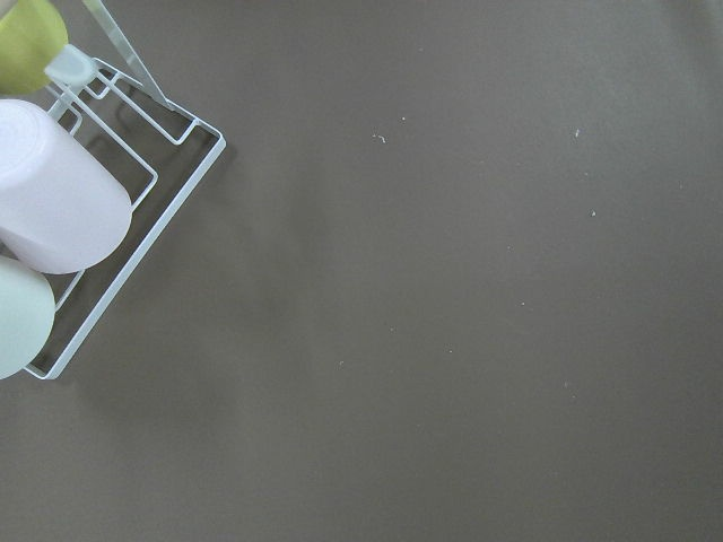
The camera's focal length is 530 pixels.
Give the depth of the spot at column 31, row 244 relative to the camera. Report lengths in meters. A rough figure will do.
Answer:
I'd say 0.29 m.
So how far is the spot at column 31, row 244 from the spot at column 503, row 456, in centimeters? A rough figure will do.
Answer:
About 34 cm, straight-line.
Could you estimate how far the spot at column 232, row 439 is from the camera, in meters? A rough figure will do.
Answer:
Estimated at 0.38 m.
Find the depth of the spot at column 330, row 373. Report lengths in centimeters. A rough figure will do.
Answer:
The camera is 39 cm from the spot at column 330, row 373.
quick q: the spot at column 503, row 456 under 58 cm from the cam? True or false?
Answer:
true
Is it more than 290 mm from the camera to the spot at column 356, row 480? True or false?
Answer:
true
